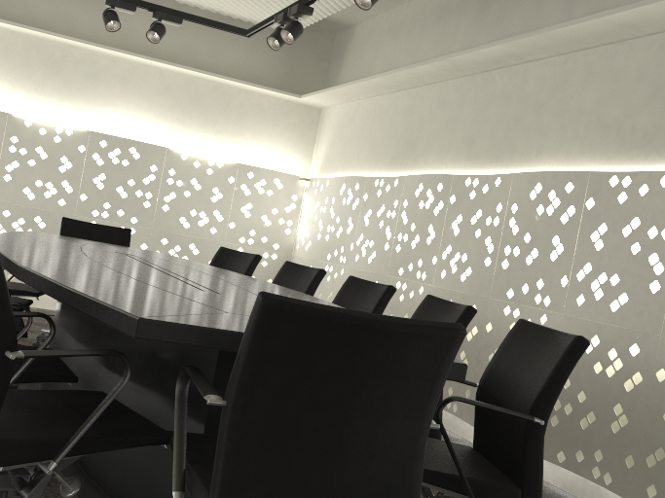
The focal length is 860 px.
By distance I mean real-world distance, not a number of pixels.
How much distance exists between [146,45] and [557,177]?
388cm

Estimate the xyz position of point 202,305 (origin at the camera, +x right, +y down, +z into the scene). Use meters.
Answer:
(-0.32, 0.14, 2.10)

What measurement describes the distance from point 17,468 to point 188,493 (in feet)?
1.29

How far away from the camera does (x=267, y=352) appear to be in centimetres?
150

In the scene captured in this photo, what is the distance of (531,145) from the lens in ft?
14.7

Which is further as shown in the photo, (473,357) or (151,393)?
(473,357)

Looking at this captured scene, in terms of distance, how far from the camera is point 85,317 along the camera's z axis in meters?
2.77

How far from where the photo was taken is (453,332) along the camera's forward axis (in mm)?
1601

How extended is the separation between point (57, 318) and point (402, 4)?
389cm

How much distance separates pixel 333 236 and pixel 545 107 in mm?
2409

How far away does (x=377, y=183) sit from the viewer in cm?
608

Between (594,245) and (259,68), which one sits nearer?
(594,245)

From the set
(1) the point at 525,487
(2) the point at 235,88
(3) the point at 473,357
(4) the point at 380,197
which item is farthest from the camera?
(2) the point at 235,88

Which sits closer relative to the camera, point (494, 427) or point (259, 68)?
point (494, 427)

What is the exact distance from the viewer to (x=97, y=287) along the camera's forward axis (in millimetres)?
2068

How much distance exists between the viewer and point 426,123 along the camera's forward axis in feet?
18.2

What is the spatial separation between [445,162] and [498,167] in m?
0.59

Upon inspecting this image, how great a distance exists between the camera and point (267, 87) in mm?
6911

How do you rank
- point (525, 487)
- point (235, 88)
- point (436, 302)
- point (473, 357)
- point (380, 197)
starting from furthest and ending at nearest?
point (235, 88) → point (380, 197) → point (473, 357) → point (436, 302) → point (525, 487)

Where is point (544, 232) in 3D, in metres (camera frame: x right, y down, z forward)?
(1.00, -0.08, 4.12)

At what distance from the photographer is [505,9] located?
4927 millimetres

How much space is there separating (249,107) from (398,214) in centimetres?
214

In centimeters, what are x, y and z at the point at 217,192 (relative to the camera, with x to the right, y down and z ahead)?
(-94, -47, 706)
